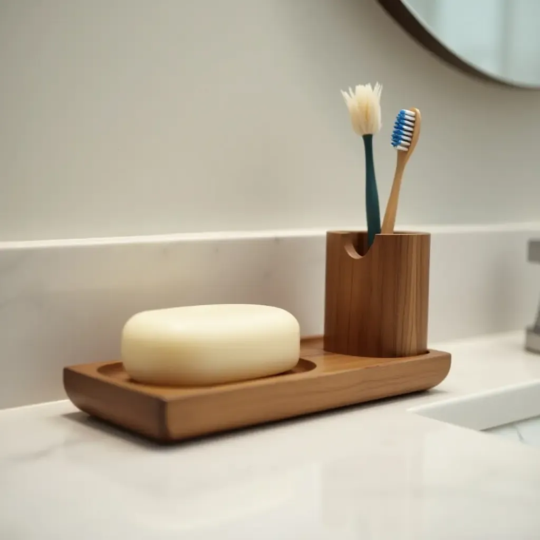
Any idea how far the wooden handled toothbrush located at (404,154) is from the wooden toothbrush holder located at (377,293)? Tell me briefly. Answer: Close to 93 mm.
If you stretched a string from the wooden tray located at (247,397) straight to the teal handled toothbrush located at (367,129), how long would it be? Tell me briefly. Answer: 201 mm
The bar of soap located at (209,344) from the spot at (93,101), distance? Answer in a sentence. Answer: The distance is about 183 mm.
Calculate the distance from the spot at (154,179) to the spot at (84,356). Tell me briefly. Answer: approx 125 mm
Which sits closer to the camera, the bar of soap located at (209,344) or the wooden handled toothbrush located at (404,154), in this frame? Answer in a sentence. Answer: The bar of soap is nearer the lens.
